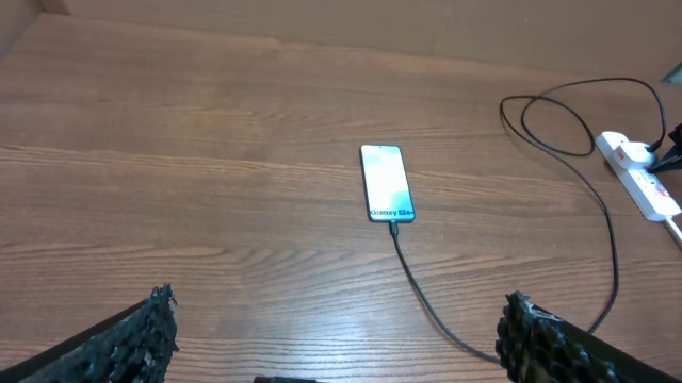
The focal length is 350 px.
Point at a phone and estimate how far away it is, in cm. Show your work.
Position in the image: (387, 186)
Opposite edges: (364, 186), (407, 180)
Apparent span = √((407 - 364)² + (186 - 180)²) = 43 px
Actual span ≈ 7.7 cm
Distance from the camera = focal length × actual span / apparent span = 350 × 7.7 / 43 = 62.7 cm
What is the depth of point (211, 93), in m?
0.662
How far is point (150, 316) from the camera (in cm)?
8.4
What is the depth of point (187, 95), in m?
0.648
